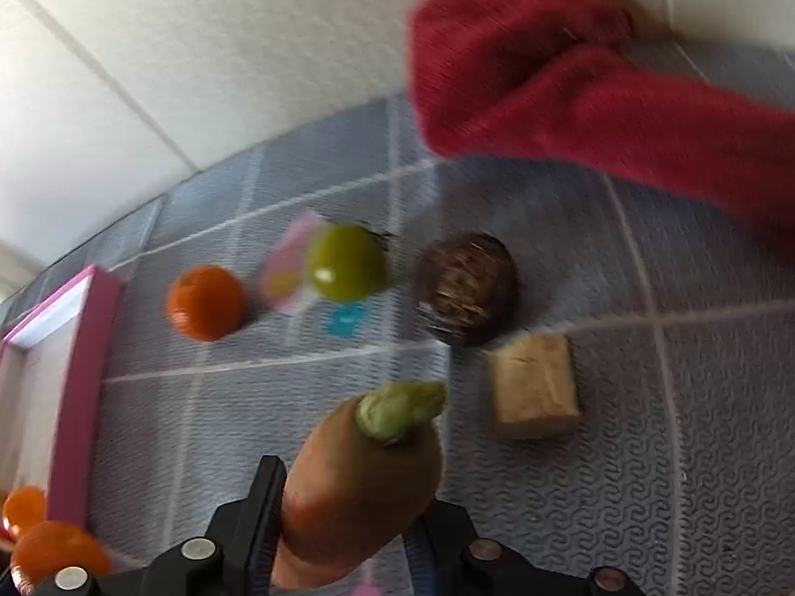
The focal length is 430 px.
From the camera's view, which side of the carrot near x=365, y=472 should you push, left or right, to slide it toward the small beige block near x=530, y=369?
left
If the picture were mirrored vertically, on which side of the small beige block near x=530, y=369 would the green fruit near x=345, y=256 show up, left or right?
left
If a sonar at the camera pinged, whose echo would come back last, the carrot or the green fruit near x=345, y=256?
the green fruit
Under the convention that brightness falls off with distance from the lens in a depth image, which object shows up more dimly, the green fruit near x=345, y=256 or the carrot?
the green fruit
